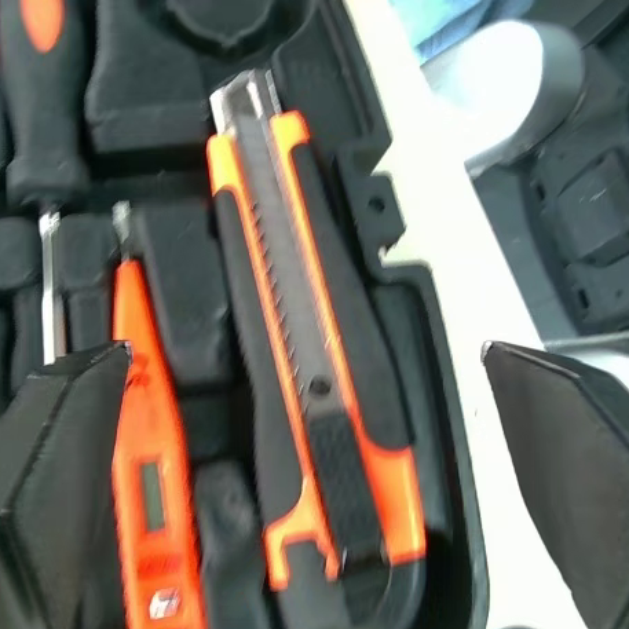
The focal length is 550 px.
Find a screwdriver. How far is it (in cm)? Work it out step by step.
Pixel: (40, 33)
Opposite edges: (8, 182), (87, 177)
Span in the image = √((87 − 8)² + (182 − 177)²) = 79 px
True span ≈ 2.1 cm
Depth = focal length × true span ÷ span in the image = 550 × 2.1 ÷ 79 = 14.6 cm
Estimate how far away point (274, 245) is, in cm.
14.4
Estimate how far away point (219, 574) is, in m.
0.126
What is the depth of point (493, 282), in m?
0.180
